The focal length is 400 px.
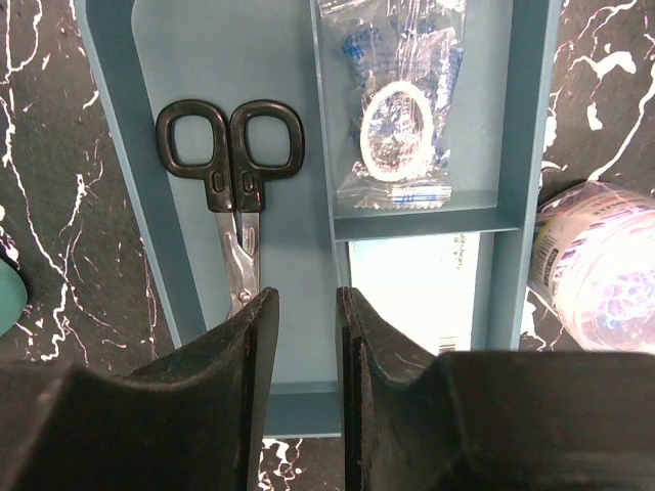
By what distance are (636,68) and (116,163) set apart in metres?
0.219

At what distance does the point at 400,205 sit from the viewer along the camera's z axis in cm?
18.2

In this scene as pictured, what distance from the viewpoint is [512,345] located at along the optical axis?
189mm

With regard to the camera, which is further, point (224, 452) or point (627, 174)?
point (627, 174)

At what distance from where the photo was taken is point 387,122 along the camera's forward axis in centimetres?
16.1

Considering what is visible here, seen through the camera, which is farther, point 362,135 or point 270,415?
point 270,415

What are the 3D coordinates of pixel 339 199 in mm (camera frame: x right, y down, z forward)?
(5, -22, 182)

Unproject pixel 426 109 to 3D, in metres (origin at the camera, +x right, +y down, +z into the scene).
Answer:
(0.039, -0.056, 0.160)

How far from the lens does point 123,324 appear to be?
215 mm

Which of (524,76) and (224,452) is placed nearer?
(224,452)

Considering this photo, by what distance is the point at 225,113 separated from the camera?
16.7 cm

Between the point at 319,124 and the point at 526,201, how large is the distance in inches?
3.48

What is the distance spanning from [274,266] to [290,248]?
13 mm

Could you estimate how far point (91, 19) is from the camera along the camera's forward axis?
13.5 cm

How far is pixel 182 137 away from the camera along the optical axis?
0.170 metres

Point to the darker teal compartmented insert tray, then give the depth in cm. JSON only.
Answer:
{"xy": [206, 61], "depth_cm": 15.8}

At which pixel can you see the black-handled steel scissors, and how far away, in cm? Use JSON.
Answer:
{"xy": [233, 184], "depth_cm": 17.7}

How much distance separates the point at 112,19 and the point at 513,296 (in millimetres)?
194

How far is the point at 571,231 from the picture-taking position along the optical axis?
0.151 meters
